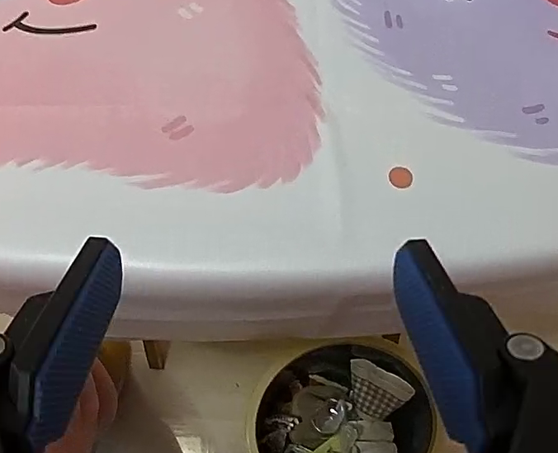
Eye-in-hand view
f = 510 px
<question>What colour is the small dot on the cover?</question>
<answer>The small dot is orange.</answer>
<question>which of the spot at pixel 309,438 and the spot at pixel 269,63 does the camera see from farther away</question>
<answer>The spot at pixel 309,438</answer>
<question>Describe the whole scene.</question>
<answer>A white cover printed with fluffy pink and purple cartoon shapes lies over a surface with a rounded edge. Below it, a round bin holding rubbish, including a checkered item, stands on a pale floor. Two dark gripper fingers reach in from the left and right sides.</answer>
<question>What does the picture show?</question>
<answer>It shows two gripper fingers in front of a surface with a cartoon-patterned cover, with a round bin on the floor below.</answer>
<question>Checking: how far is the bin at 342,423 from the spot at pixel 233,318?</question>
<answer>18.5 in</answer>
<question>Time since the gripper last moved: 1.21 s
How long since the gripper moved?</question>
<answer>The gripper last moved 1.21 s ago.</answer>
